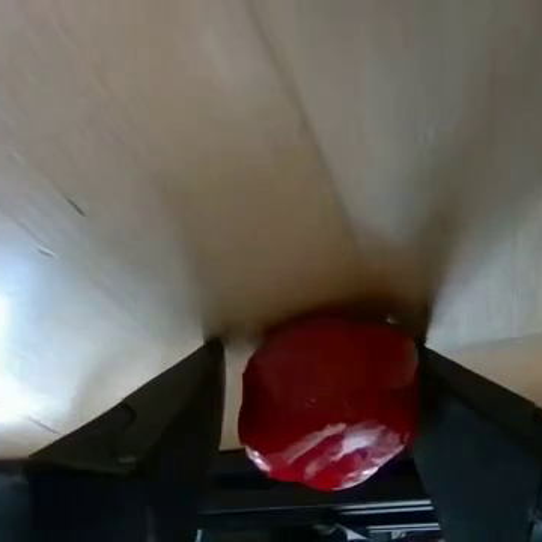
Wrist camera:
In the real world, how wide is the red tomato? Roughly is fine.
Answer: 3 centimetres
